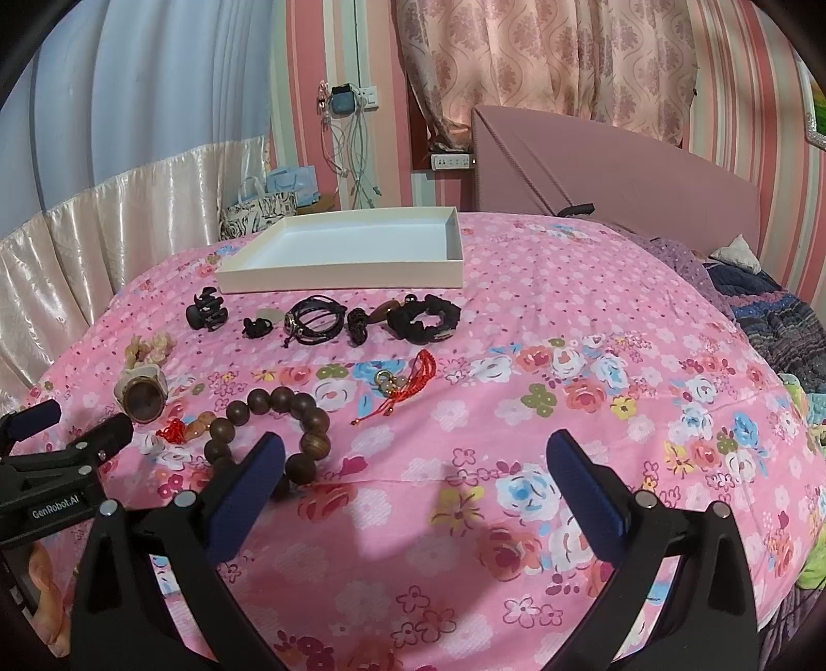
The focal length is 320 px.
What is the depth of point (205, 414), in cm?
21.1
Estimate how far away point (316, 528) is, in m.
0.144
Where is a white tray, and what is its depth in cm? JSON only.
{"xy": [394, 248], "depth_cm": 45.5}
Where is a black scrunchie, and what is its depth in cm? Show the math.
Position in the image: (400, 318)
Edge pixels: (395, 308), (454, 332)
Span in the image = √((454 - 395)² + (332 - 308)²) = 64 px
Physical span ≈ 6.0 cm
Depth = focal length × physical span / span in the image = 320 × 6.0 / 64 = 30.0 cm
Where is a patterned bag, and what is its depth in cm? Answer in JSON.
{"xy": [253, 215], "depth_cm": 75.7}
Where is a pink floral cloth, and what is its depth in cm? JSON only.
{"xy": [437, 548], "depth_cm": 13.7}
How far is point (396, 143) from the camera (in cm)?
102.4
